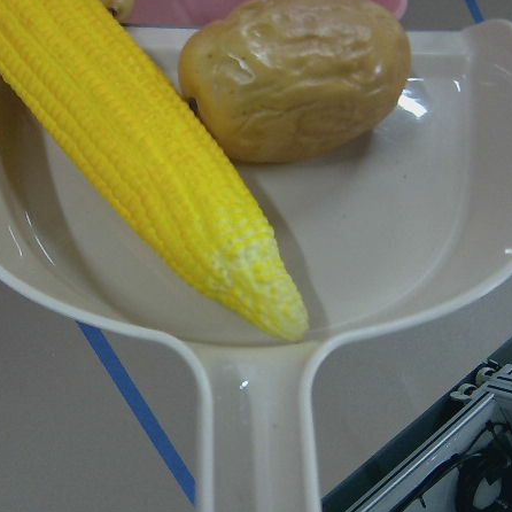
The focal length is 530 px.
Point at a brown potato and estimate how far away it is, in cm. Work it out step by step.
Location: (300, 75)
Endpoints: (203, 122), (396, 18)
Apparent size = √((396 − 203)² + (122 − 18)²) = 219 px
Actual size ≈ 8.0 cm
Depth = focal length × actual size ÷ apparent size = 530 × 8.0 ÷ 219 = 19.4 cm
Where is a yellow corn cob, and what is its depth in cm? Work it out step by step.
Location: (131, 153)
Endpoints: (102, 193), (193, 116)
Apparent size = √((193 − 102)² + (193 − 116)²) = 119 px
Actual size ≈ 4.0 cm
Depth = focal length × actual size ÷ apparent size = 530 × 4.0 ÷ 119 = 17.8 cm
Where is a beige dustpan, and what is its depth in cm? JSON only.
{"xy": [419, 269], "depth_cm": 20.1}
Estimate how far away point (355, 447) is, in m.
0.401
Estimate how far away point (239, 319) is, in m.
0.175
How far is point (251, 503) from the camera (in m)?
0.125
